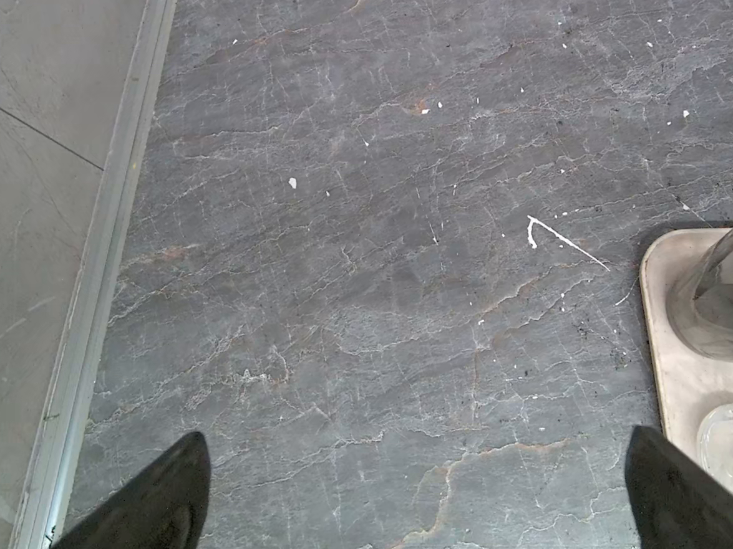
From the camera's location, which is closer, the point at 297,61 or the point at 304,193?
the point at 304,193

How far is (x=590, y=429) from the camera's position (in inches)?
10.86

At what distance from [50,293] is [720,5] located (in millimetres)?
653

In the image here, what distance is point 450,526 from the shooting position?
0.29m

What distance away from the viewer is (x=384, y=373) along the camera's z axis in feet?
1.04

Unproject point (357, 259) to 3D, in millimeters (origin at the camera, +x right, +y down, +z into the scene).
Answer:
(-5, -13, 340)

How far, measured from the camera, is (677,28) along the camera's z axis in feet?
1.03

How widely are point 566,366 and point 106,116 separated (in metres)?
0.51

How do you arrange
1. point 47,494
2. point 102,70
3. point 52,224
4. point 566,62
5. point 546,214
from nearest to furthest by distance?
point 546,214 → point 566,62 → point 47,494 → point 52,224 → point 102,70

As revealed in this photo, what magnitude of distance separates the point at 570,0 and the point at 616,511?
0.39 meters

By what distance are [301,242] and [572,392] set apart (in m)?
0.23

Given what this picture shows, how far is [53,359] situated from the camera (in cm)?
43.5

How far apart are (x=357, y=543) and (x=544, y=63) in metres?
0.38

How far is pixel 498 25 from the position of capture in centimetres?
35.6

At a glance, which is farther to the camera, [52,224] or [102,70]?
[102,70]

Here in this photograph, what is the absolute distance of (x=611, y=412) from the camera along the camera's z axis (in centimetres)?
27.5

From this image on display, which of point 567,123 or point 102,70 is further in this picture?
point 102,70

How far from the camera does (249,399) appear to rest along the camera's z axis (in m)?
0.34

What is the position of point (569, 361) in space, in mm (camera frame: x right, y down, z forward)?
(143, 56, 287)

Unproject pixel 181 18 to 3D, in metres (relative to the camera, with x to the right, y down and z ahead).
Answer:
(-0.195, -0.257, 0.446)

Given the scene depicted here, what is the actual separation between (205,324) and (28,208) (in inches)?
7.80

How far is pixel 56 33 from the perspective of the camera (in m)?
0.42

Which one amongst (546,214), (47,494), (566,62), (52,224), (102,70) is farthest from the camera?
(102,70)
